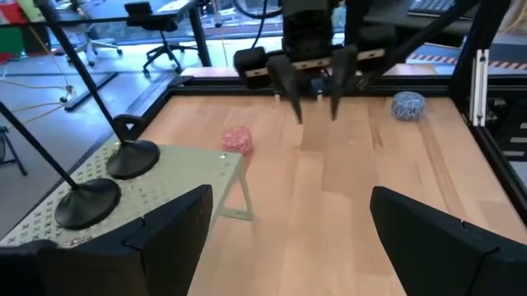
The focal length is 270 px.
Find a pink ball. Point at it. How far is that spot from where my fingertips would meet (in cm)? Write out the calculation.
Where the fingertips would meet: at (290, 197), depth ≈ 11.0 cm
Pink ball: at (236, 139), depth ≈ 52.8 cm
Forward = object depth - fingertip depth = 52.8 - 11.0 = 41.8 cm
Right of the fingertips ≈ -6.8 cm
Down from the fingertips ≈ -4.1 cm
Straight-line distance = √(forward² + right² + down²) = √(41.8² + (-6.8)² + (-4.1)²) = 42.5 cm
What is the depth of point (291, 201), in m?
0.450
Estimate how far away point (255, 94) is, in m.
0.719
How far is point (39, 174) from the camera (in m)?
1.874
